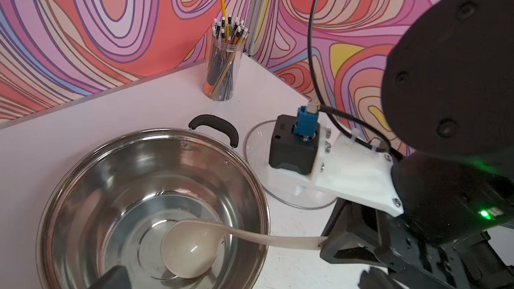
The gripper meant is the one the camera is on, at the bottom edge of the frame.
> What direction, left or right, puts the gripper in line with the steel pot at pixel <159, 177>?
Left.
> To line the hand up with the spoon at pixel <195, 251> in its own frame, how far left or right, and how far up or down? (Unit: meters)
0.08 meters left; 0.21 meters down.
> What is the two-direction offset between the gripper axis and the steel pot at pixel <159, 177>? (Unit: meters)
0.15 meters left; 0.14 meters down.
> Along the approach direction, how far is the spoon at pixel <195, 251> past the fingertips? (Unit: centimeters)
19 centimeters.
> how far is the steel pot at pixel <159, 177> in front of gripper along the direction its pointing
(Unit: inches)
11 inches.
